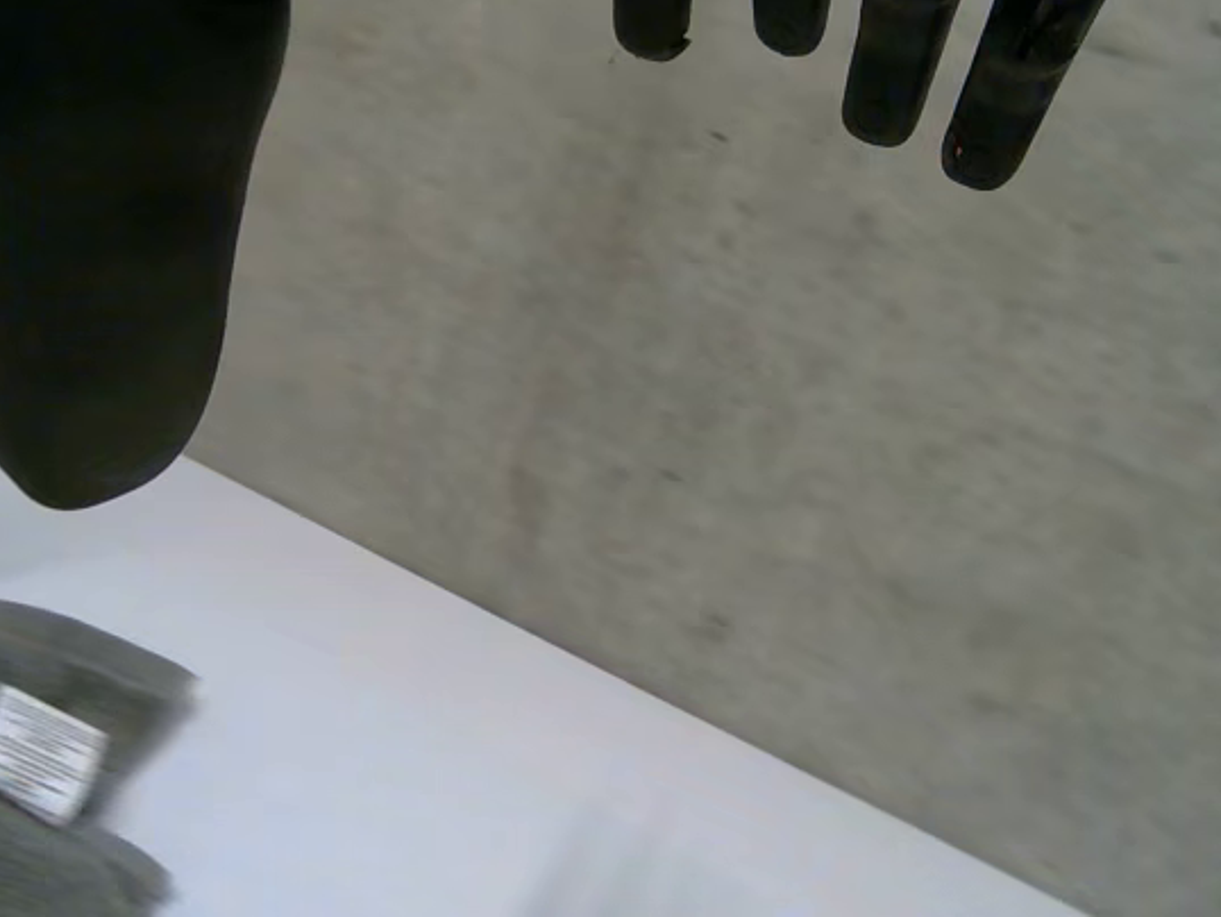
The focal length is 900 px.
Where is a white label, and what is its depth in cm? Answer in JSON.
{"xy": [28, 752], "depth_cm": 35.3}
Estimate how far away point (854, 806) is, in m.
0.65
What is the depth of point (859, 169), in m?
0.65
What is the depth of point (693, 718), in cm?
69.0
